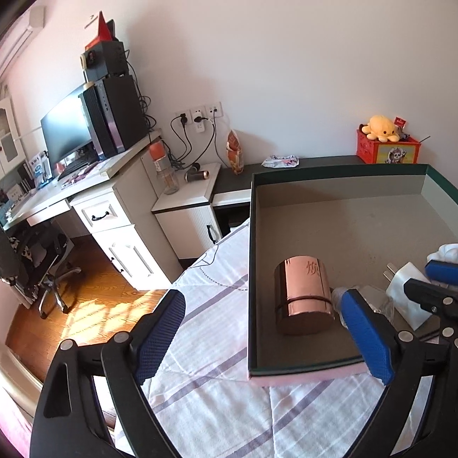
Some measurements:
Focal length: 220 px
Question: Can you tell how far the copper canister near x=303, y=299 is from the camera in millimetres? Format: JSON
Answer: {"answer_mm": 147}

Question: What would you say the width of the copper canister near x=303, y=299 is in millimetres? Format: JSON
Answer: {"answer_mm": 43}

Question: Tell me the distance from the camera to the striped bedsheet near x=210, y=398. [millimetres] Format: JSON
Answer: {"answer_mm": 133}

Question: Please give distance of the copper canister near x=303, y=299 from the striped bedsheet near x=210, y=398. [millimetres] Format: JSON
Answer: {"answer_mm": 112}

